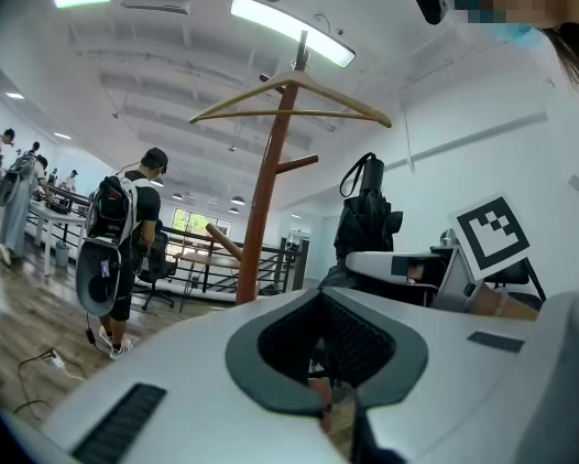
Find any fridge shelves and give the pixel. Not in frame
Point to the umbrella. column 366, row 219
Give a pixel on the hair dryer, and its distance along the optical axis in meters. Not found
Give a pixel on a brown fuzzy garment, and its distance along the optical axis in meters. No brown fuzzy garment in view
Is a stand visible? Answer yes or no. Yes
